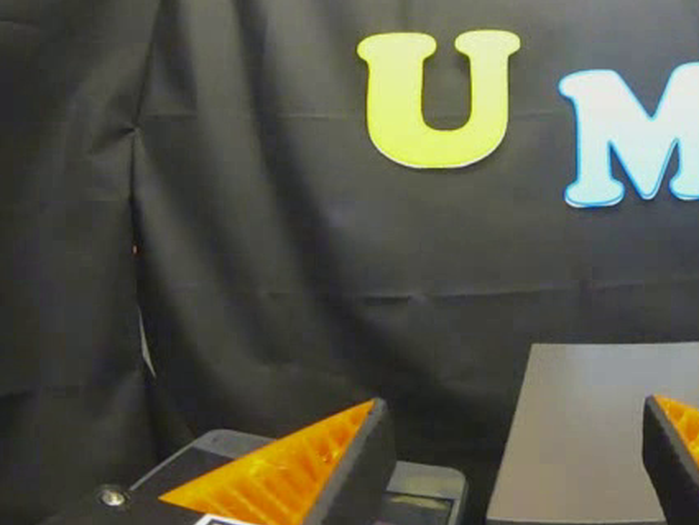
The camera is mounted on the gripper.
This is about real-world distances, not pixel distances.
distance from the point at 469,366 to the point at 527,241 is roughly 0.30 m
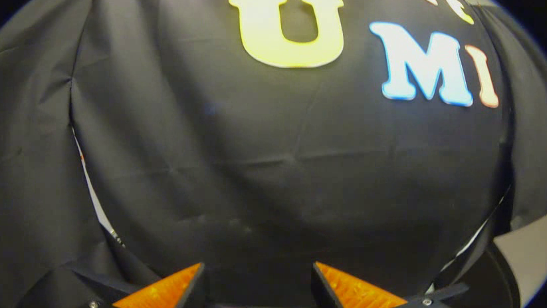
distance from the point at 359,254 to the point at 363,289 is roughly 0.69 m
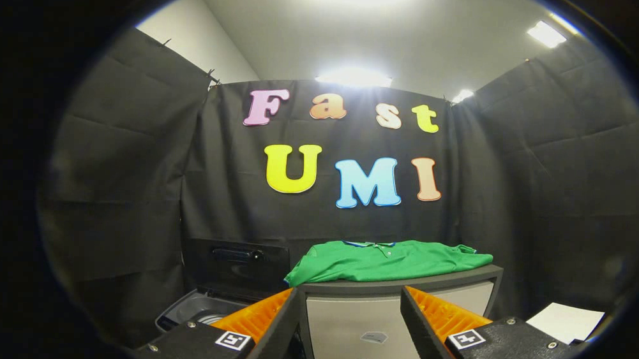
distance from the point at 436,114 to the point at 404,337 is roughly 1.47 m
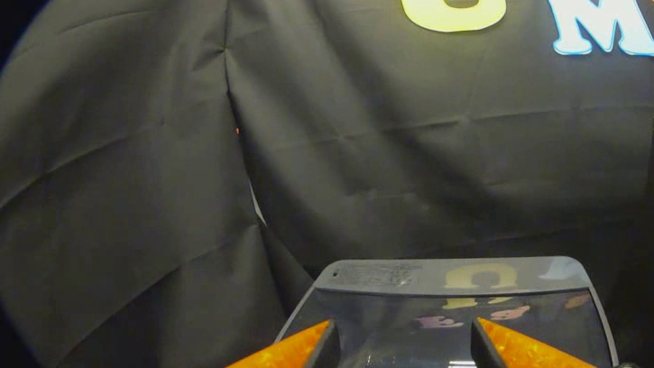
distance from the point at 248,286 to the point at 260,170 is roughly 0.36 m
